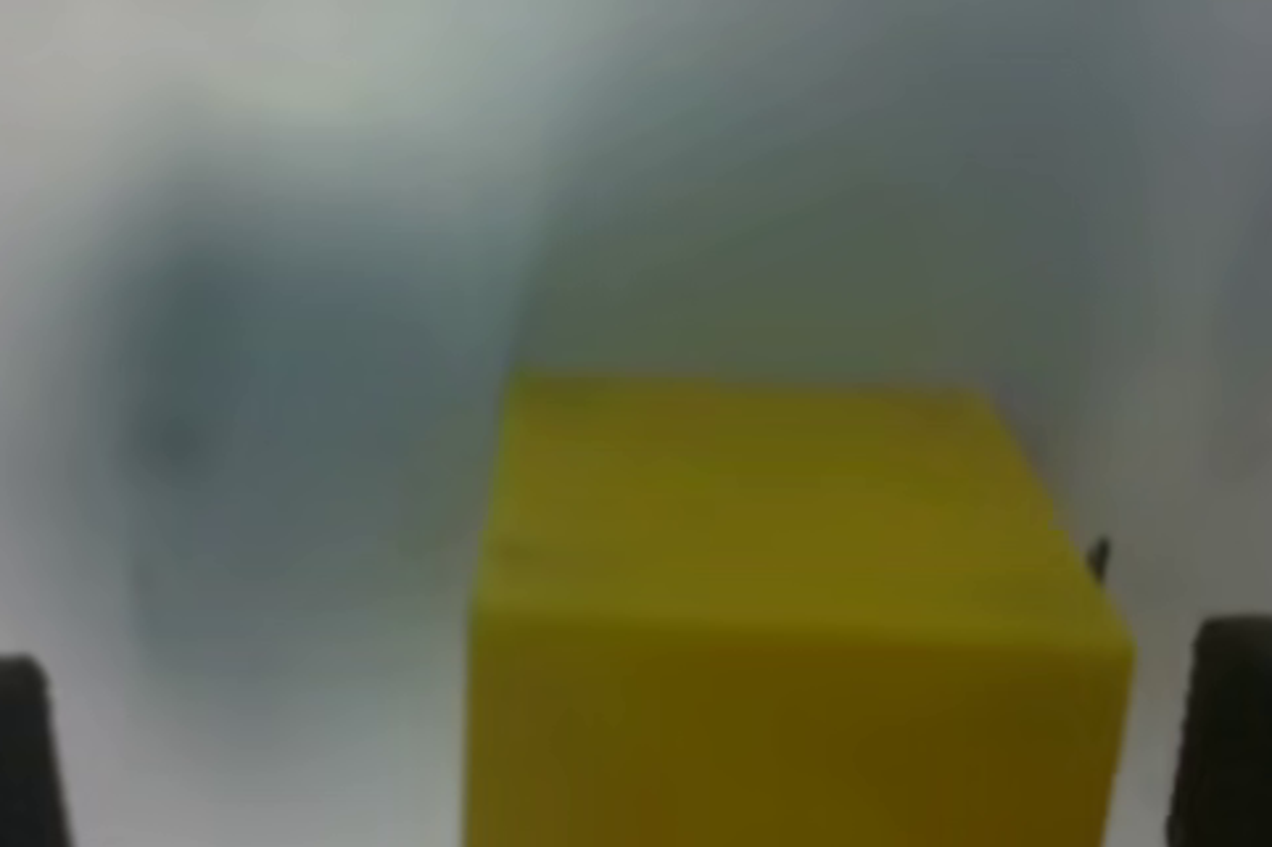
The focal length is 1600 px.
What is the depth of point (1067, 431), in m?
0.137
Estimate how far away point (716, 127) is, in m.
0.130
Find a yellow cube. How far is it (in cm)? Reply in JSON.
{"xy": [800, 663], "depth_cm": 9.9}
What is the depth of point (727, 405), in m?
0.133
